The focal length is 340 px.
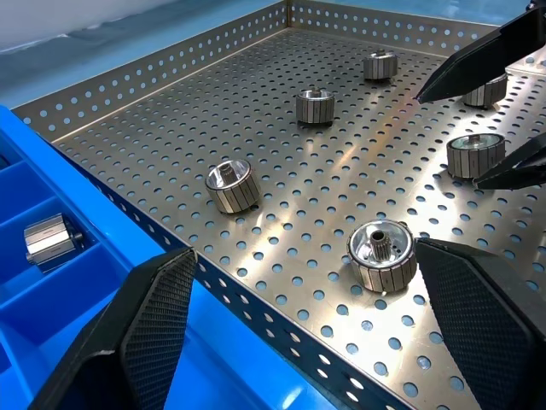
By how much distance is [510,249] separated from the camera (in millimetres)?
212

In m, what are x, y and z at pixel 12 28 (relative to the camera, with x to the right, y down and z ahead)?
(-0.376, -0.260, 0.478)

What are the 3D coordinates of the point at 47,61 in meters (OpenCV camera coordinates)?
(-0.323, -0.210, 0.474)

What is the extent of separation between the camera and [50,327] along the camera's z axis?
172mm

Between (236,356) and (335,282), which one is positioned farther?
(335,282)

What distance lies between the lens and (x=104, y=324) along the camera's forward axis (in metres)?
0.064

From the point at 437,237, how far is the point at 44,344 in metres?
0.240

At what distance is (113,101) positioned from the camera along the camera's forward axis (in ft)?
1.237

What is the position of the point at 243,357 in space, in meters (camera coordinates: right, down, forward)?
(-0.009, 0.046, 0.102)

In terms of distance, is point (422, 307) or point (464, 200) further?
point (464, 200)

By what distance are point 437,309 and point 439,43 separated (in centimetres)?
42.3

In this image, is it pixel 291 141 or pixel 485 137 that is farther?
pixel 291 141

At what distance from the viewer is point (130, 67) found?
37.8cm

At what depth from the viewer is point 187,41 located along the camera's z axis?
0.415 meters

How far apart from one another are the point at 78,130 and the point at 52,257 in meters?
0.223

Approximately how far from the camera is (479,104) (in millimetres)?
322

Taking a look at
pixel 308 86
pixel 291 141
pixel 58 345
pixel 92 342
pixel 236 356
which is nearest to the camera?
pixel 92 342

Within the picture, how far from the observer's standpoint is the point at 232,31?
0.455 m

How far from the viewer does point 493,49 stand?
0.197 meters

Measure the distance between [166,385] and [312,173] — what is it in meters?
0.216

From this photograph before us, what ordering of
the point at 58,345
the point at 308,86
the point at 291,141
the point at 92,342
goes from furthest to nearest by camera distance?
the point at 308,86 > the point at 291,141 > the point at 58,345 > the point at 92,342

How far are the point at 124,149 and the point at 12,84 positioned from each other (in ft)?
0.843

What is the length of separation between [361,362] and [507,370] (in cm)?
11.5
